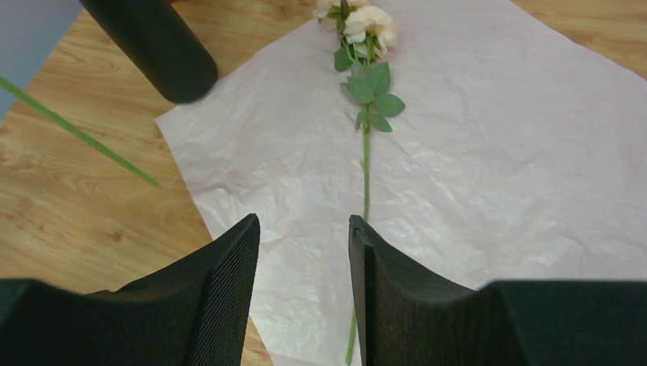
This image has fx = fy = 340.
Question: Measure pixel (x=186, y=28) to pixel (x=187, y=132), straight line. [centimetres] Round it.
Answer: Roughly 14 cm.

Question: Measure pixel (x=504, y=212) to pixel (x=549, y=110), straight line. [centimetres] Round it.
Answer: Roughly 15 cm.

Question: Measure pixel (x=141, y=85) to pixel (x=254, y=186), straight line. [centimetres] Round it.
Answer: Roughly 30 cm.

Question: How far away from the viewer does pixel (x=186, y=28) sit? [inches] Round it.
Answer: Roughly 18 in.

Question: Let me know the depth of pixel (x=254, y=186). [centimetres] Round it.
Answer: Roughly 44 cm.

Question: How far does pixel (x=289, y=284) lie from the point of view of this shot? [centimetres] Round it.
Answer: Roughly 40 cm.

